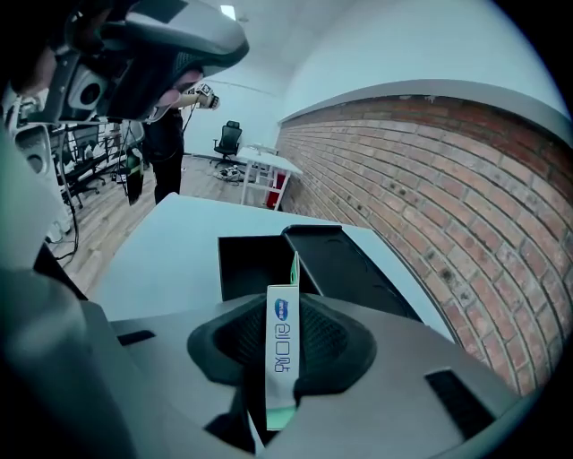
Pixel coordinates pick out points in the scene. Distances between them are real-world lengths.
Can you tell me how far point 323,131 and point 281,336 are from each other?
1.422 meters

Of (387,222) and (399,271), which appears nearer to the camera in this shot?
(399,271)

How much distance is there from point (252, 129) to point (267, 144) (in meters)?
0.531

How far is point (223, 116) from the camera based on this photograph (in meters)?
2.568

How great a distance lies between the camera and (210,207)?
0.306 meters

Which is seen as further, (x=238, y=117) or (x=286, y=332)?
(x=238, y=117)

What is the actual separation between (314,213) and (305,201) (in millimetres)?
217

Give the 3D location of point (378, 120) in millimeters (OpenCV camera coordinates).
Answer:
(505, -589, 540)

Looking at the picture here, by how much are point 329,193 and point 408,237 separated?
60.3 cm

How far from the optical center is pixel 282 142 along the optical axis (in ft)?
8.003

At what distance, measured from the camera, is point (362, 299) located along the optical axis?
0.465ft

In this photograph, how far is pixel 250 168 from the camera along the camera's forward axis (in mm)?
1083

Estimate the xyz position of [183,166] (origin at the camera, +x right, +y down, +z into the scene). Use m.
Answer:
(-2.241, -1.338, 2.379)

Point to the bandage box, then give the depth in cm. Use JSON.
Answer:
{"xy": [282, 345], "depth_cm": 8.4}

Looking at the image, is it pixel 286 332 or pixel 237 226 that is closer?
pixel 286 332

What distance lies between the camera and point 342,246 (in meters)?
0.218

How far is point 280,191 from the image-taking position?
122.6 centimetres

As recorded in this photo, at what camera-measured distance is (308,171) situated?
4.141 ft
